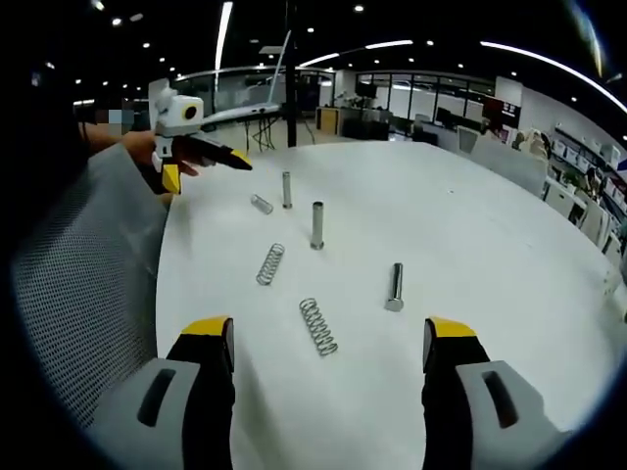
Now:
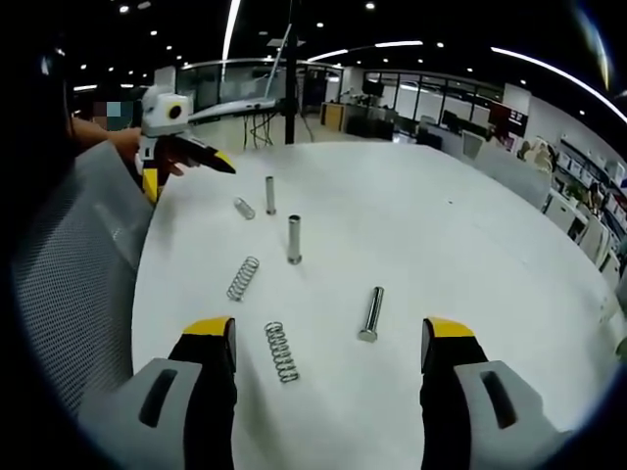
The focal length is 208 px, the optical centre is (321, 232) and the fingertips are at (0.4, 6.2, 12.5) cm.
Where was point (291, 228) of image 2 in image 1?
[315, 214]
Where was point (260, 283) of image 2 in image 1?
[287, 268]
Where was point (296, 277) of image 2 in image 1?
[320, 261]
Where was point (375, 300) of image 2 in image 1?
[397, 274]
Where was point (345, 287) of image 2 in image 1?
[366, 266]
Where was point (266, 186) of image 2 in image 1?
[283, 181]
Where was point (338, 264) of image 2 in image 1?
[357, 248]
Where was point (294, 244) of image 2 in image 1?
[317, 230]
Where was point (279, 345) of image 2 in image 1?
[315, 320]
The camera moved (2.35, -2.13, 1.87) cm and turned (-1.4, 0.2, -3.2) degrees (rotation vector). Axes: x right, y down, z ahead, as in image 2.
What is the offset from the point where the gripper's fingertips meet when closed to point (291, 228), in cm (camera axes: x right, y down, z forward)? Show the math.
Same point in image 1: (315, 214)
Lens distortion: small
Without the rotation = (315, 214) rotated by (1.4, -0.2, 3.2) degrees = (315, 209)
Shift in x = 315 − 291 = 24 px
Pixels from centre = 315 − 321 = -6 px
Depth = (focal length × move right − pixels from centre × move ahead) / shift = (208 × 2.35 − (-6) × 1.87) / 24 = (488.8 − (-11.22)) / 24 = 500.02 / 24 = 20.8 cm
Right of the camera = (x − centre x) × depth / focal length = (291 − 321) × 20.8 / 208 = -3.0 cm
Down from the camera = (y − centre y) × depth / focal length = (228 − 232) × 20.8 / 208 = -0.4 cm
Offset = (right, down, depth) − fingertips = (-3.0, -0.4, 20.8) − (0.4, 6.2, 12.5) = (-3.4, -6.6, 8.3) cm
Between the fingers? no
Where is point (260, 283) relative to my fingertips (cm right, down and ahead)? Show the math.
Same point in image 1: (287, 268)
Lens distortion: too large to triangulate
Depth by eye ≈ 20.5 cm
Right of the camera ≈ -6.3 cm
Down from the camera ≈ 5.2 cm
Offset = (right, down, depth) − fingertips = (-6.3, 5.2, 20.5) − (0.4, 6.2, 12.5) = (-6.7, -1.0, 8.0) cm
Between the fingers? no
